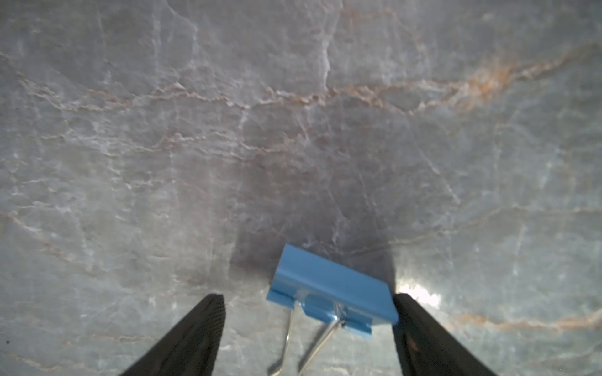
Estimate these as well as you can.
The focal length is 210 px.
(1) Could you tell me how far to the left or right the blue binder clip is from the fingers in cm? Use signs: + is left.
Solution: -1.4
